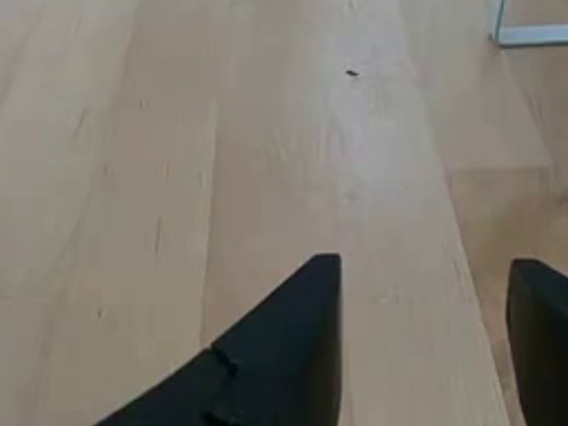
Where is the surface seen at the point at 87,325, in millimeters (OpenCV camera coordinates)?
(-62, 35, 242)

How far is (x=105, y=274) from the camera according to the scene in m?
0.26

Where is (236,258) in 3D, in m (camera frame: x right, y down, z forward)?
(-0.016, 0.016, 0.260)

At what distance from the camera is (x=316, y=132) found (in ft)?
1.01

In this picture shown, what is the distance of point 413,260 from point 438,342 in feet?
0.12

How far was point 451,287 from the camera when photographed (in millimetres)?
246

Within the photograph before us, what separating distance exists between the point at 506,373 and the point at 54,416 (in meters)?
0.14

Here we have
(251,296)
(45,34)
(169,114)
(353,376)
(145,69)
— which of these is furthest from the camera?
(45,34)

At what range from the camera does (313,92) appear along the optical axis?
0.33m

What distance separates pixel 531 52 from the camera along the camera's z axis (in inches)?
13.64

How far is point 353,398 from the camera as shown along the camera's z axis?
8.63 inches

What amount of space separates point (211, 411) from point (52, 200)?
0.768 ft

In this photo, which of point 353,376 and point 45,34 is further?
point 45,34

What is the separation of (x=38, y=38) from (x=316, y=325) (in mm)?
323

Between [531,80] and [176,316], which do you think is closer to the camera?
[176,316]

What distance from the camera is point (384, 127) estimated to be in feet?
1.01

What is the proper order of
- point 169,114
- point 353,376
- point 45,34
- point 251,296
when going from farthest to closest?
point 45,34
point 169,114
point 251,296
point 353,376

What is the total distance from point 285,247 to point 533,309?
0.569ft

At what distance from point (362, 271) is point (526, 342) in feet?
0.52

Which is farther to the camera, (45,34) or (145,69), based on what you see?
(45,34)

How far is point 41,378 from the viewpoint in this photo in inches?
9.02

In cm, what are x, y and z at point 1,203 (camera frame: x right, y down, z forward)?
(-10.5, -0.4, 28.3)

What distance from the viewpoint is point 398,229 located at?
0.27 metres
